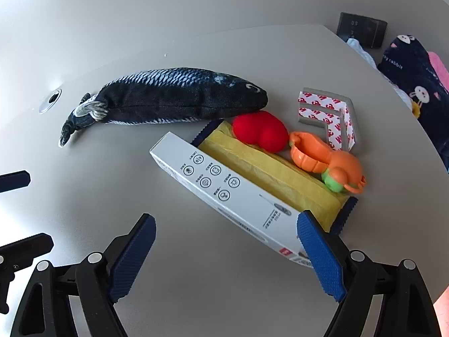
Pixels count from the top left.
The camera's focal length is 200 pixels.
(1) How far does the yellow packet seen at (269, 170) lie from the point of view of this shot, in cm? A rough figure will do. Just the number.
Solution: 15
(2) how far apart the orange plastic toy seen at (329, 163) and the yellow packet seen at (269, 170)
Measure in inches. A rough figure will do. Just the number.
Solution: 2
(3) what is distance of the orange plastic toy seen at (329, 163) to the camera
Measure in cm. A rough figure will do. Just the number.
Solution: 14
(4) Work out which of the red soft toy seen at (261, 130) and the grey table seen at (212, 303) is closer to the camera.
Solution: grey table
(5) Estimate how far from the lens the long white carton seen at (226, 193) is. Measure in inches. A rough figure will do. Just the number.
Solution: 6
